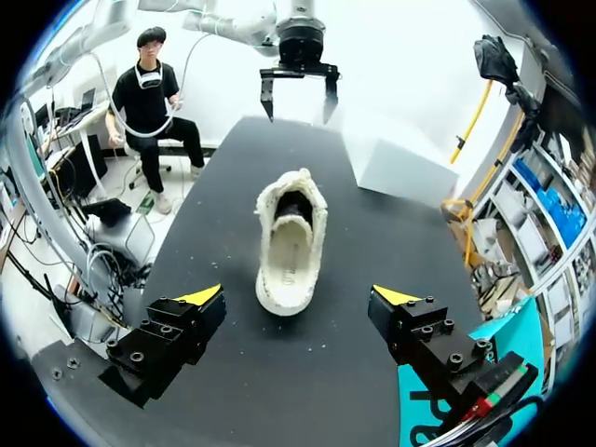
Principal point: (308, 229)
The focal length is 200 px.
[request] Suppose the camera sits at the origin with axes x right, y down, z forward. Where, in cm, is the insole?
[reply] (-1.5, 4.9, 28.1)
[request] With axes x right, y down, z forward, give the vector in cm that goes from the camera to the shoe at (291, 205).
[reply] (-1.2, -2.4, 28.6)
